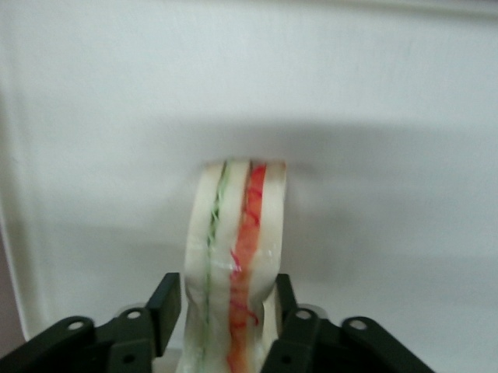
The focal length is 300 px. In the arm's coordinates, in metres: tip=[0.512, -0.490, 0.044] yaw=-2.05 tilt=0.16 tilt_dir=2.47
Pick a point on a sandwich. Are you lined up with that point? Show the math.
Sandwich: pixel (237, 249)
Going straight down, the gripper lands at: (228, 287)
Gap right in the image ≈ 0.007 m
Gap up in the image ≈ 0.031 m
Image right, in the arm's axes = (cos(yaw), sin(yaw)) = (cos(-2.05), sin(-2.05)) = (-0.461, -0.887)
Image up, in the arm's axes = (-sin(yaw), cos(yaw)) = (0.887, -0.461)
Move = gap right × image right + gap up × image up = 0.007 × (-0.461, -0.887) + 0.031 × (0.887, -0.461) = (0.024, -0.021) m
New position = tip + move = (0.512, -0.490) + (0.024, -0.021) = (0.536, -0.511) m
Length of the move = √(0.024² + (-0.021)²) = 0.032 m
Lined up (within 0.02 m)? 0.032 ≥ 0.02, so no
